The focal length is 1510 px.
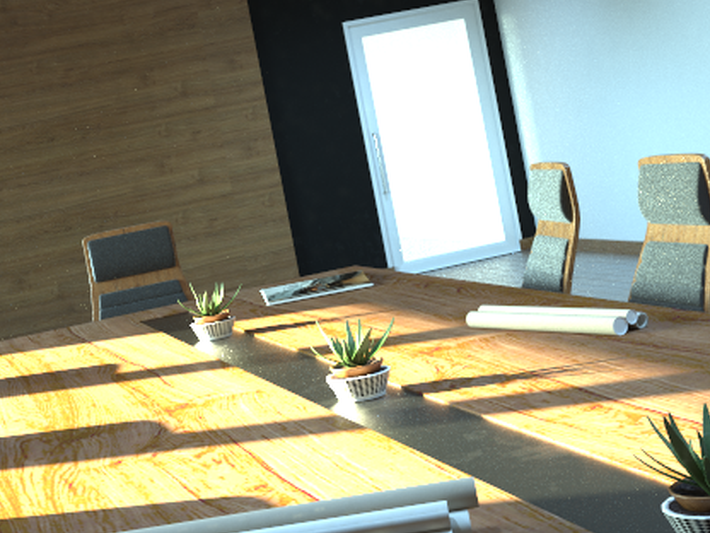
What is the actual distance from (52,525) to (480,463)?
0.77 m

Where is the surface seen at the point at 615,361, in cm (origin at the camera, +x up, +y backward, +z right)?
(-20, -335, 55)

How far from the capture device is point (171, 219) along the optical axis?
1202 centimetres

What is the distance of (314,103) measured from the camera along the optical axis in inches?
490

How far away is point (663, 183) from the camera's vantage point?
4671 millimetres

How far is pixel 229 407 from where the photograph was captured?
3.59m

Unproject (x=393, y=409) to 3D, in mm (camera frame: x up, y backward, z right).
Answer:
(-301, -3262, 78)

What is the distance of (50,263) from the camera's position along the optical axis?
1174 centimetres

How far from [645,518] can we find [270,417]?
4.32 ft

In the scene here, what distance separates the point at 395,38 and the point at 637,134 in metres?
2.47

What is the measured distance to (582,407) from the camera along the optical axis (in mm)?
2954

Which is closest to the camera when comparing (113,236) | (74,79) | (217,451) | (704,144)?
(217,451)

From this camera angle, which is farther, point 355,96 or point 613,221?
point 355,96

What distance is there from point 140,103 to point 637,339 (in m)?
8.79

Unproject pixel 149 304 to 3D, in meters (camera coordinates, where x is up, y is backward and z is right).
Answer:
(-0.17, -6.45, -0.88)

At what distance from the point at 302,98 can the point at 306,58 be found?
324 mm

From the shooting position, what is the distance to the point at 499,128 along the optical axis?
1293 cm

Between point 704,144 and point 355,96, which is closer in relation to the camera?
point 704,144

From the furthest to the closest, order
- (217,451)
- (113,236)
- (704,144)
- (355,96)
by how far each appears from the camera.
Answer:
(355,96), (704,144), (113,236), (217,451)

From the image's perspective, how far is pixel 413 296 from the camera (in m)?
5.03

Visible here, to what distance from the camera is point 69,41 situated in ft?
38.4

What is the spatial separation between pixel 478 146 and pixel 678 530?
11.0m
